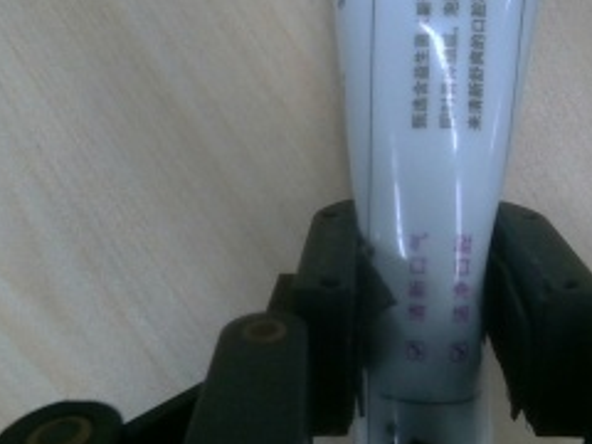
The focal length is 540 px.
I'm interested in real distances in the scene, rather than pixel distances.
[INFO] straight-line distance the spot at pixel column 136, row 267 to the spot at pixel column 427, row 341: 7.2 cm
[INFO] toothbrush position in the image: not visible
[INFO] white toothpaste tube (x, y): column 432, row 97
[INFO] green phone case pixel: green phone case not visible
